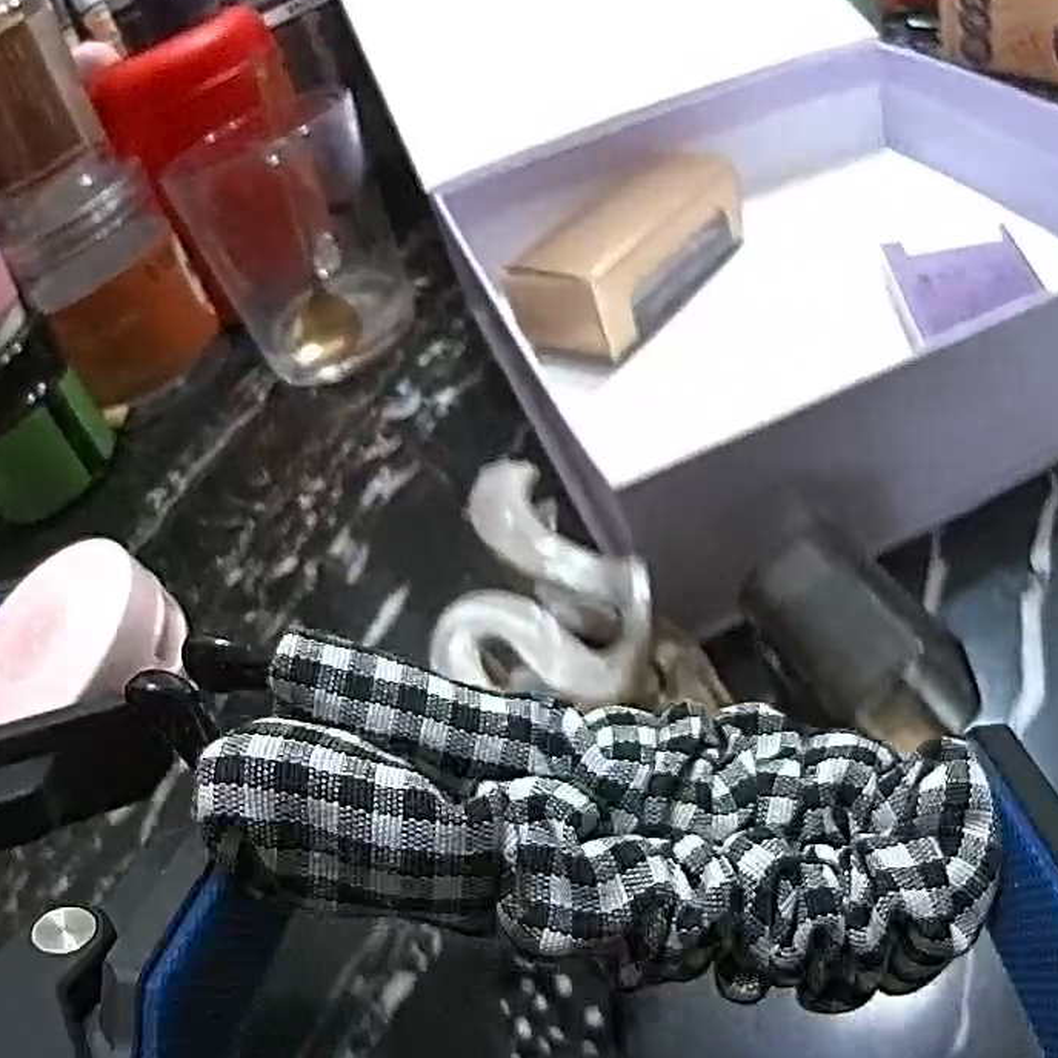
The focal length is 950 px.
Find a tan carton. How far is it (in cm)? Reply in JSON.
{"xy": [629, 256], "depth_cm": 33.4}
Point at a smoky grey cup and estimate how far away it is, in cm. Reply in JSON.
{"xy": [852, 617], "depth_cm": 18.5}
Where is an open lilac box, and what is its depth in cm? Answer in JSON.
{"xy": [968, 409], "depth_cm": 23.6}
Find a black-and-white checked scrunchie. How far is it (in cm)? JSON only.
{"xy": [614, 848], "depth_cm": 9.4}
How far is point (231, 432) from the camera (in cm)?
38.7
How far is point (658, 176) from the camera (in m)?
0.37
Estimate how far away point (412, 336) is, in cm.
40.7
